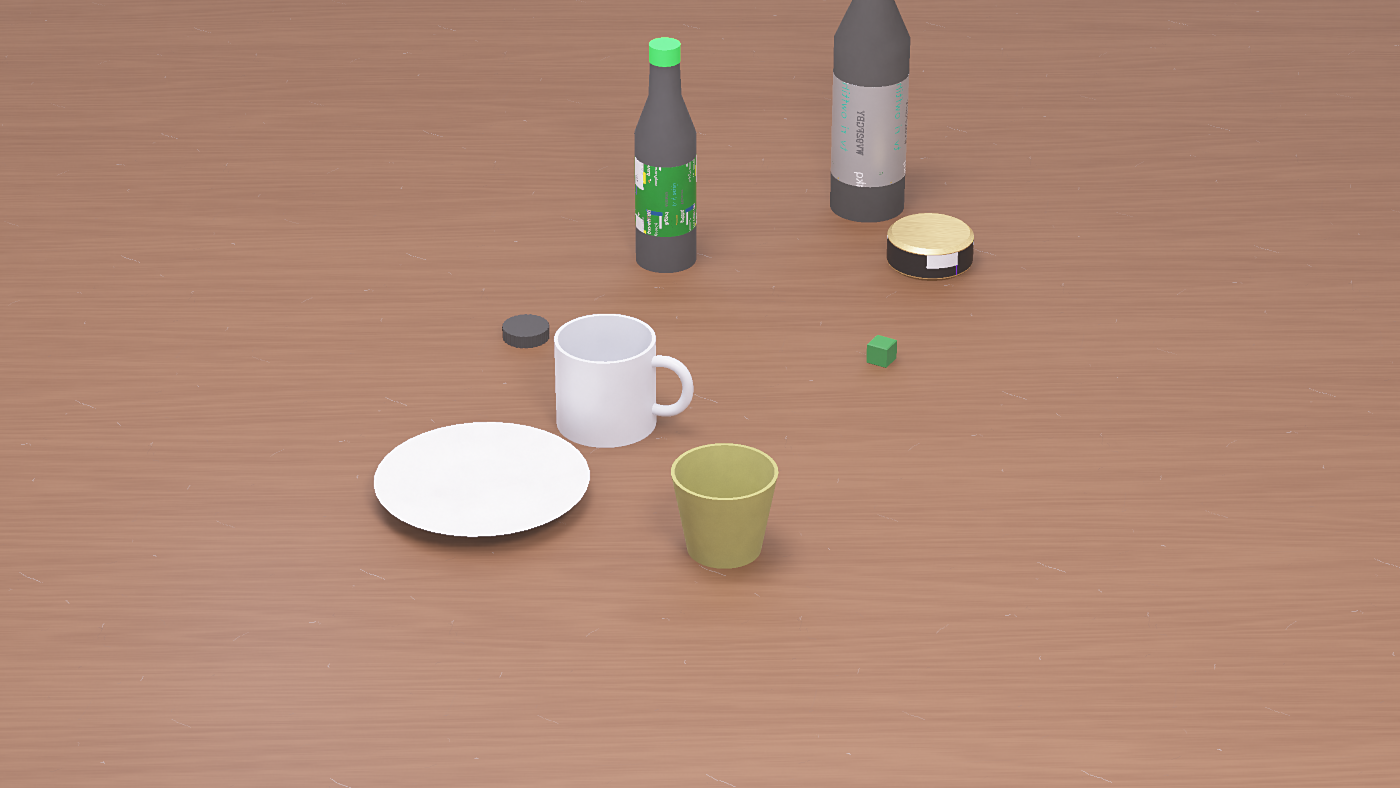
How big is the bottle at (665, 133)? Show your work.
Actual size ≈ 23.7 cm
Edges: (665, 38), (665, 272)
Size in pixels = 272 - 38 = 234 px
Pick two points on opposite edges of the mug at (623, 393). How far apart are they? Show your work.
Actual size ≈ 12.1 cm
Edges: (622, 315), (625, 445)
Size in pixels = √((625 - 622)² + (445 - 315)²) = 130 px
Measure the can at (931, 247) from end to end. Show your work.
Actual size ≈ 8.4 cm
Edges: (887, 247), (973, 247)
Size in pixels = 973 - 887 = 86 px
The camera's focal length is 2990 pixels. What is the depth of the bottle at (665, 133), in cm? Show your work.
Depth = focal length · actual size / size in pixels = 2990 · 23.7 / 234 = 302.8 cm
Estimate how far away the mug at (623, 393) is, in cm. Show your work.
Depth = focal length · actual size / size in pixels = 2990 · 12.1 / 130 = 278.3 cm
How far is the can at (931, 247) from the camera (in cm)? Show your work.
Depth = focal length · actual size / size in pixels = 2990 · 8.4 / 86 = 292.0 cm
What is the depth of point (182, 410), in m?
2.711
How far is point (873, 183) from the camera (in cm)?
301.0
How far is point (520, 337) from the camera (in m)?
2.803
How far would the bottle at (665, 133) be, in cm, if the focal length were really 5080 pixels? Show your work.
Depth = focal length · actual size / size in pixels = 5080 · 23.7 / 234 = 514.5 cm
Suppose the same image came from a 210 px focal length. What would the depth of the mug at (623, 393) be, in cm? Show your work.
Depth = focal length · actual size / size in pixels = 210 · 12.1 / 130 = 19.5 cm
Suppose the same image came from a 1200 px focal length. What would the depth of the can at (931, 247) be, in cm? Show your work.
Depth = focal length · actual size / size in pixels = 1200 · 8.4 / 86 = 117.2 cm
